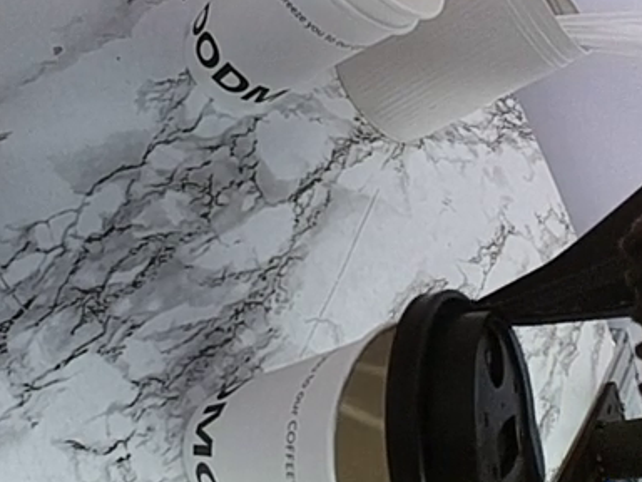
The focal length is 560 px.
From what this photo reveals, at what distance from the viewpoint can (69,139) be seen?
238 millimetres

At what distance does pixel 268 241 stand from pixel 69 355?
0.413ft

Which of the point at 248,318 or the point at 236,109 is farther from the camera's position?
the point at 236,109

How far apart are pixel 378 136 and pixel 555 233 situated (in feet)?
0.939

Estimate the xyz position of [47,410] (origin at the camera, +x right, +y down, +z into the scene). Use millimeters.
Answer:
(-107, 67, 198)

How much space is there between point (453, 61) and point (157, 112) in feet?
0.611

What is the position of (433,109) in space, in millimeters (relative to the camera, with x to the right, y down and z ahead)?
(78, -90, 377)

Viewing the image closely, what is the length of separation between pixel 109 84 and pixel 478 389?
223 millimetres

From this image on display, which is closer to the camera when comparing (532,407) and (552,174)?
(532,407)

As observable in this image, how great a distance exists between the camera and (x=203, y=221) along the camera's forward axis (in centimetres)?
27.7

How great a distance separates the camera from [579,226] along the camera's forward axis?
67.9 centimetres

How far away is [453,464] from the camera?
0.430 feet

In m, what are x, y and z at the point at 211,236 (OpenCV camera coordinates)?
(-0.054, -0.002, 0.277)

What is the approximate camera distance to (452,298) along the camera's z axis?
166 millimetres

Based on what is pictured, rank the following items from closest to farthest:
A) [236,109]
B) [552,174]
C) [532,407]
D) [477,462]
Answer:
[477,462]
[532,407]
[236,109]
[552,174]

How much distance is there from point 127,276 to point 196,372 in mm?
54

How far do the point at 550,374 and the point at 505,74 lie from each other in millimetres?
286

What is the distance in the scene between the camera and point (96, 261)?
0.761 ft

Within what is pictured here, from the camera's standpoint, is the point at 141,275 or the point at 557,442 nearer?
the point at 141,275

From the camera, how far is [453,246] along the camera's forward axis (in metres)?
0.425

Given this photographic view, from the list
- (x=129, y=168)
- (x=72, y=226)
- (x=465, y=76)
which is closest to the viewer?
(x=72, y=226)

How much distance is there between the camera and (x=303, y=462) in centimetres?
15.9

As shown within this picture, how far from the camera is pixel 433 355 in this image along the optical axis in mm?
147
